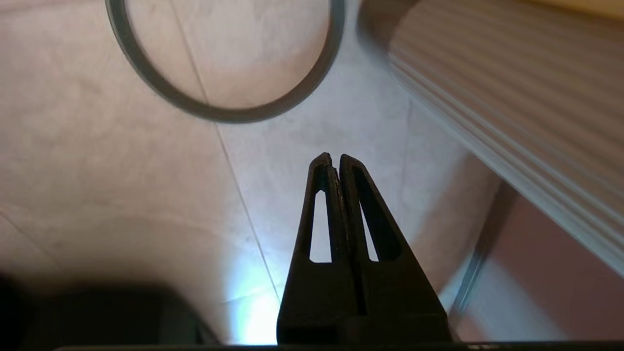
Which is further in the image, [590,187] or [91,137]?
[91,137]

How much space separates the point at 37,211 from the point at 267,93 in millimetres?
356

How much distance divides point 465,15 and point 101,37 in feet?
1.160

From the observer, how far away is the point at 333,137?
1.656 ft

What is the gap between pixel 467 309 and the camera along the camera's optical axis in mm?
1043

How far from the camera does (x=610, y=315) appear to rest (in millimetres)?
579

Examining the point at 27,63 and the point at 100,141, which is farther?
the point at 100,141

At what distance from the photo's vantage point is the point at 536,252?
0.685 metres

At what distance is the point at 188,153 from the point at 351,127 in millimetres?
250

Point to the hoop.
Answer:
[219, 114]

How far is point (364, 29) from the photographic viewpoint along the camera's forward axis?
38.4cm

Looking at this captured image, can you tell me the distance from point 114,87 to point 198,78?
3.69 inches

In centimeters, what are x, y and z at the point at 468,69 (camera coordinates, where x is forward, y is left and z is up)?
(23.4, -11.7, 8.0)

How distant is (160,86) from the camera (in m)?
0.374

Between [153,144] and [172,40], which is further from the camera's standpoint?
[153,144]

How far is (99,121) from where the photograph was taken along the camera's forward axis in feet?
1.244

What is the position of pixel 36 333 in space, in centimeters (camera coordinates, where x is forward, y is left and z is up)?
(42.4, 37.6, -21.4)

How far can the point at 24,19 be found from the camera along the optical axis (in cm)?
29.9
